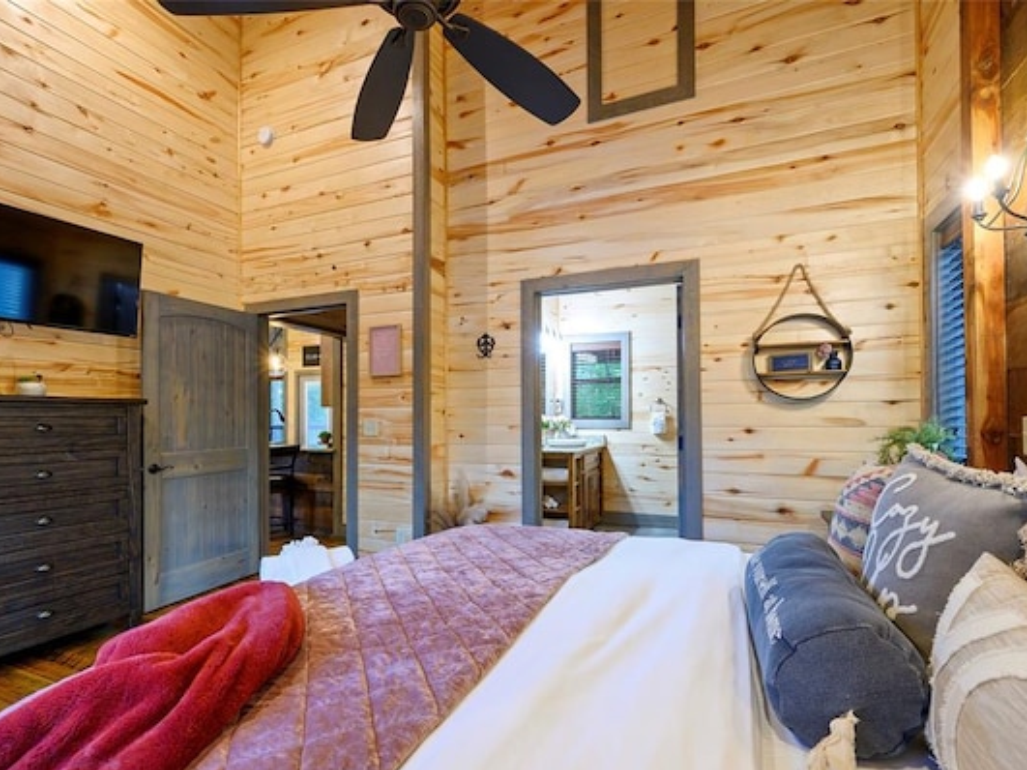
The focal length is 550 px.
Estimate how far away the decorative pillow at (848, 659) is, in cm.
86.0
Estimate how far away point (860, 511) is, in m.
1.552
